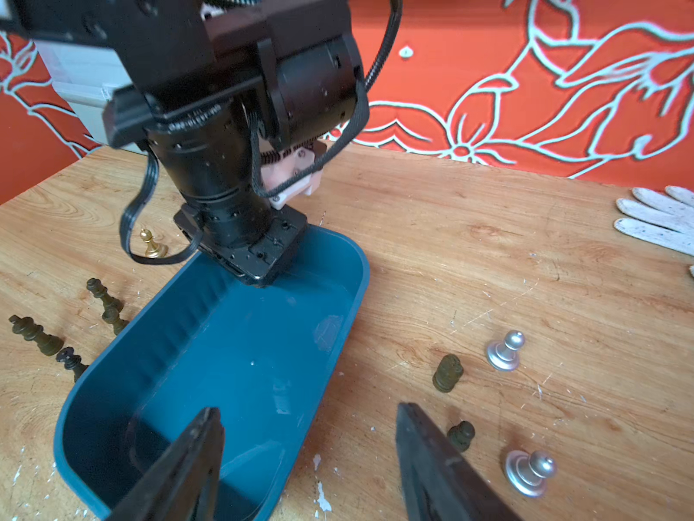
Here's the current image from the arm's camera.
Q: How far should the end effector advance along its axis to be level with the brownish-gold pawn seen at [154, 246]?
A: 29.7 cm
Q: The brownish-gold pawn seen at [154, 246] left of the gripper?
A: yes
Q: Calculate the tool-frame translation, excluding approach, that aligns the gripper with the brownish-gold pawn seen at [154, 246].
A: left 21.5 cm and down 8.2 cm
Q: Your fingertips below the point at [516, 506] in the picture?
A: no
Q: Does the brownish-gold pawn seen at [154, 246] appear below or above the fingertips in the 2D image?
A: above
